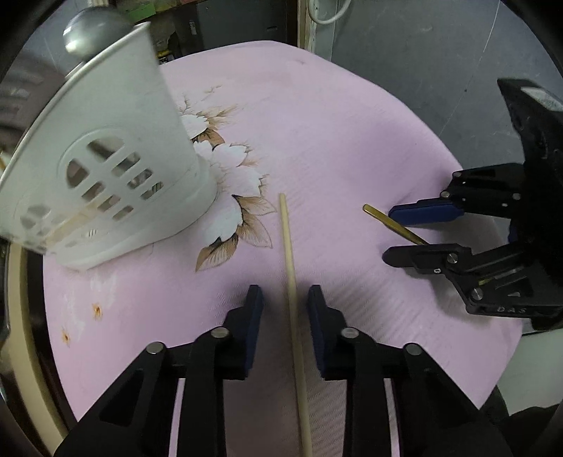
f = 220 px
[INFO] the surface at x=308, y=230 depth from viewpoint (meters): 0.157
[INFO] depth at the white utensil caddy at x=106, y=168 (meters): 0.072
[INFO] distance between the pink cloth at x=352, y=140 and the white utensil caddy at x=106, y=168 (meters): 0.202
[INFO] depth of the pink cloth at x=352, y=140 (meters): 0.190
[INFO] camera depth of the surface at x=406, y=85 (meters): 0.530
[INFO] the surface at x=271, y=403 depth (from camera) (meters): 0.109
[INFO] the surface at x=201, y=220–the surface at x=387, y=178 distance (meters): 0.163
